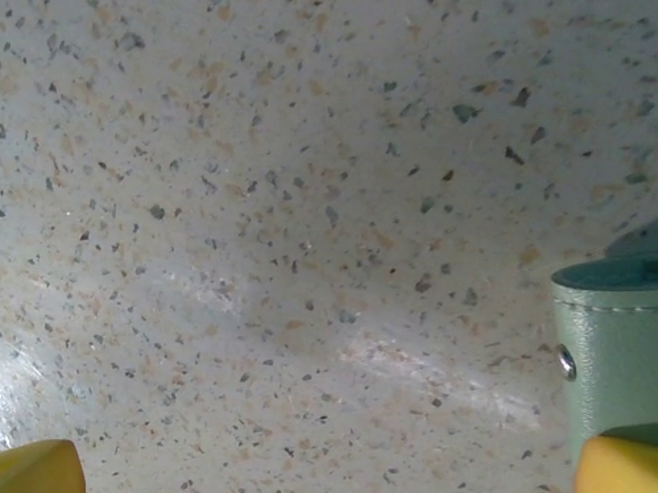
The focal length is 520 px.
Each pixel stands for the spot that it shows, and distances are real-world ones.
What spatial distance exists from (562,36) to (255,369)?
0.094 meters

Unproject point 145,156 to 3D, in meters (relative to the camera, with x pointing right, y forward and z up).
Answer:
(-0.041, 0.117, 0.020)

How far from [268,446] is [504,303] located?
6.9cm

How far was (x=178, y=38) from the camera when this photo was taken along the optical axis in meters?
0.108

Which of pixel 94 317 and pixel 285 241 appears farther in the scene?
pixel 94 317

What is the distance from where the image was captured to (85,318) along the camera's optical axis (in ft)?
0.442

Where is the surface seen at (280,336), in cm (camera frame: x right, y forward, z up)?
(-1.1, 11.9, -2.1)

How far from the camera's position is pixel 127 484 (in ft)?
0.482

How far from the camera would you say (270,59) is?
104 mm

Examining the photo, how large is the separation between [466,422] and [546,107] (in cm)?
6.7

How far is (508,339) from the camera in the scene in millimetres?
105

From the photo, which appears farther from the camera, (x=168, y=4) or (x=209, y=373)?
(x=209, y=373)

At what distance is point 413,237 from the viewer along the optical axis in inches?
4.13

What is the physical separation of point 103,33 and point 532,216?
9.7 centimetres

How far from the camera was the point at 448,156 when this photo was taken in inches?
3.90

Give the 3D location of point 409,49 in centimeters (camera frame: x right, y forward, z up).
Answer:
(1.5, 9.6, 3.6)

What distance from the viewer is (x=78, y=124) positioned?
12.0cm

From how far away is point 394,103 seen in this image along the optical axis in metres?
0.099

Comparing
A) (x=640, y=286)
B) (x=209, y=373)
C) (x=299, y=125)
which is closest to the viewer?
(x=640, y=286)

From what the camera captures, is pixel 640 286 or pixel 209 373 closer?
pixel 640 286

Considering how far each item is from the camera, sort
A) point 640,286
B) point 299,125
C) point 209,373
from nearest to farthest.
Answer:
point 640,286 < point 299,125 < point 209,373

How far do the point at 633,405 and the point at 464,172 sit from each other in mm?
49

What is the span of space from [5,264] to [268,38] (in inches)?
3.74
